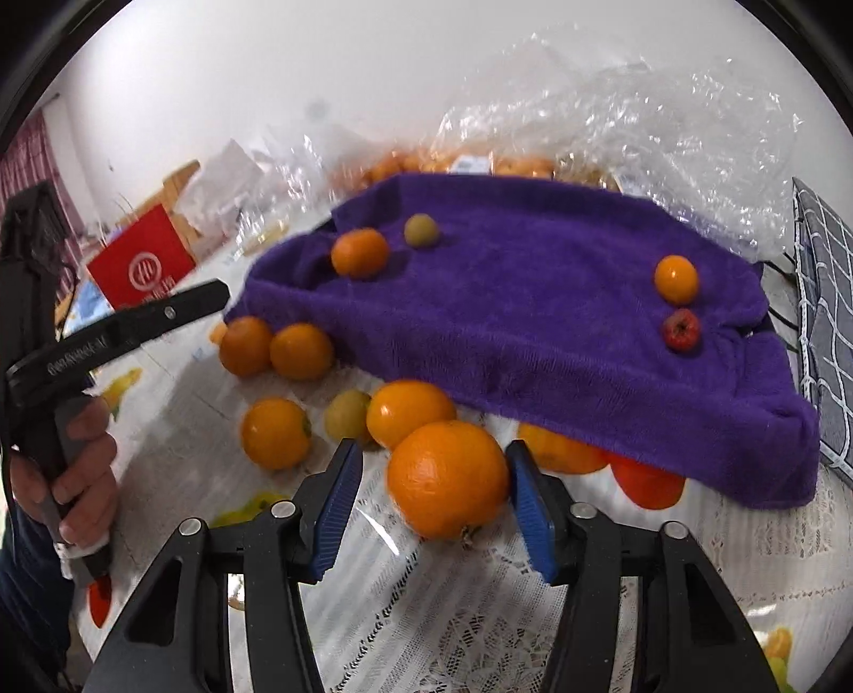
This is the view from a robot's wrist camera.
The small orange fruit at (448, 472) has a width of 3.8 cm.
Of the purple towel and the small red fruit at (682, 330), the camera is farther from the purple towel.
